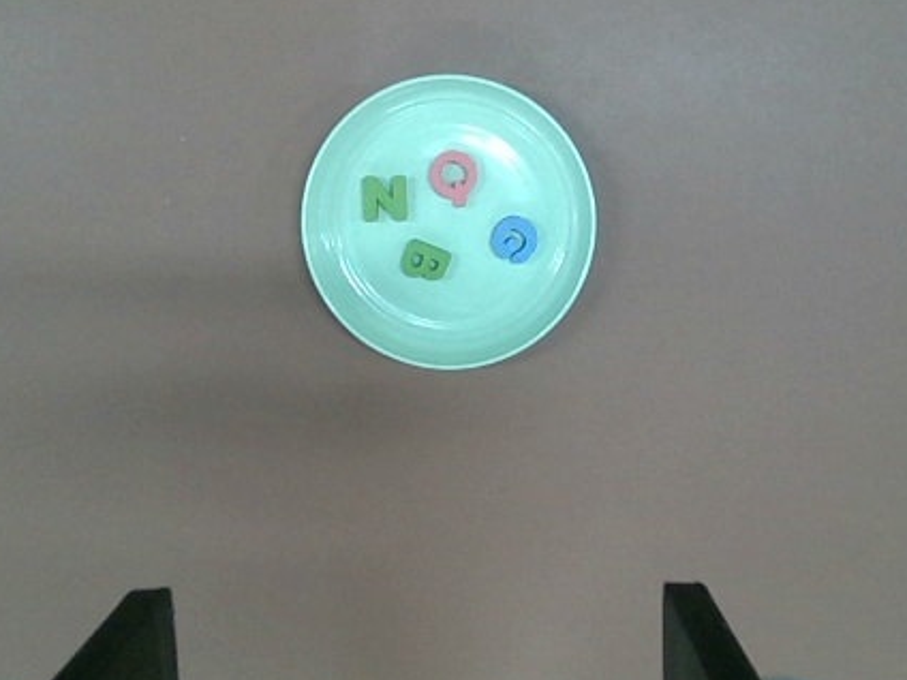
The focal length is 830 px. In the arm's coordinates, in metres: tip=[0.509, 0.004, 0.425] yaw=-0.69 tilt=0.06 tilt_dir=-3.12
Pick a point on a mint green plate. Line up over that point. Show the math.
Mint green plate: pixel (452, 264)
Where the gripper would land: (479, 289)
Error right in the image ≈ -0.018 m
Error up in the image ≈ 0.019 m
Image right, in the arm's axes = (cos(yaw), sin(yaw)) = (cos(-0.69), sin(-0.69)) = (0.771, -0.637)
Image up, in the arm's axes = (-sin(yaw), cos(yaw)) = (0.637, 0.771)
Move = error right · image right + error up · image up = -0.018 · (0.771, -0.637) + 0.019 · (0.637, 0.771) = (-0.002, 0.026) m
New position = tip + move = (0.509, 0.004) + (-0.002, 0.026) = (0.507, 0.030) m
Length of the move = √((-0.002)² + 0.026²) = 0.026 m
Lined up before moving (within 0.02 m)? 0.026 ≥ 0.02, so no
